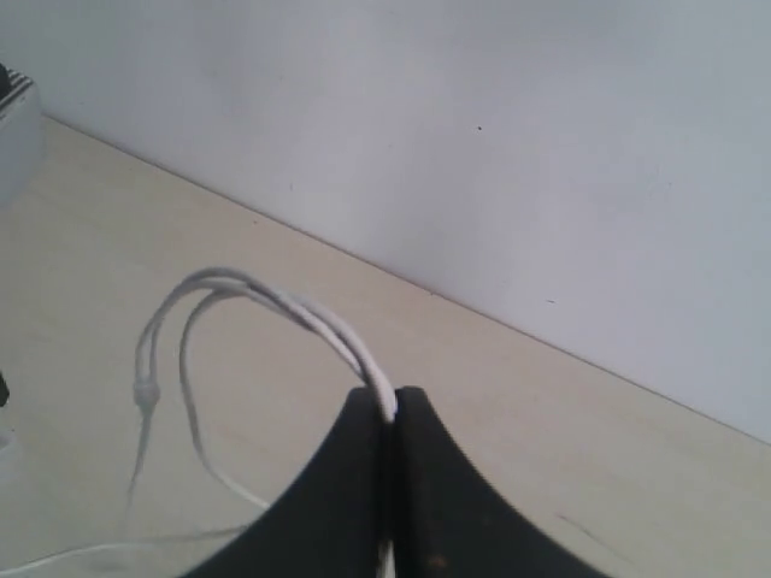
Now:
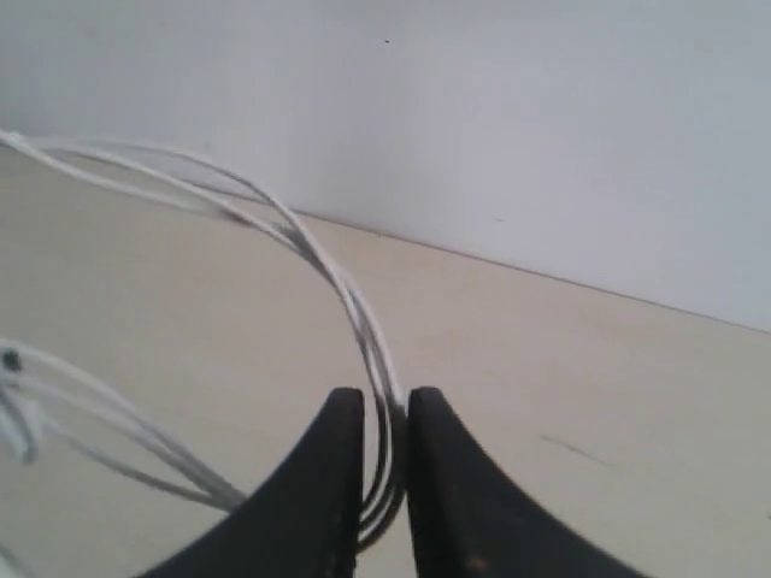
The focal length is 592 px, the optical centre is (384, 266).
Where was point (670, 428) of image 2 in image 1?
[690, 536]
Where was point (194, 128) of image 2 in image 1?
[284, 165]
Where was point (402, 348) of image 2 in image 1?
[441, 406]
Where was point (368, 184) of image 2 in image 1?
[433, 245]
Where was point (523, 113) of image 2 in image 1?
[594, 209]
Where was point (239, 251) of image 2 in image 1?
[301, 284]
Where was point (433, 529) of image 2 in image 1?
on the gripper
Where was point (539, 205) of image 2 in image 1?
[593, 295]
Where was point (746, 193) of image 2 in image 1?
out of view
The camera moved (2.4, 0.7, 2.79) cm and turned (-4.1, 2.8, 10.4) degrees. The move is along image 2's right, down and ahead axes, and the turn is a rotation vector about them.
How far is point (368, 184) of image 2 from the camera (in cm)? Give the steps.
Same point in image 1: (433, 245)
Lens distortion: small
With the camera's turn undone = (433, 245) rotated by (4.1, -2.8, -10.4) degrees = (396, 197)
Parallax in x = 396 - 368 = 28 px
Pixels from centre = 396 - 384 = 12 px
Depth = (focal length * move right - pixels from centre * move ahead) / parallax = (592 * 2.4 - 12 * 2.79) / 28 = (1420.8 - 33.48) / 28 = 1387.32 / 28 = 49.5 cm
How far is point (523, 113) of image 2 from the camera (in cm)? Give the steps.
Same point in image 1: (594, 209)
Lens distortion: small
With the camera's turn undone = (594, 209) rotated by (4.1, -2.8, -10.4) degrees = (547, 133)
Parallax in x = 547 - 523 = 24 px
Pixels from centre = 547 - 384 = 163 px
Depth = (focal length * move right - pixels from centre * move ahead) / parallax = (592 * 2.4 - 163 * 2.79) / 24 = (1420.8 - 454.77) / 24 = 966.03 / 24 = 40.3 cm
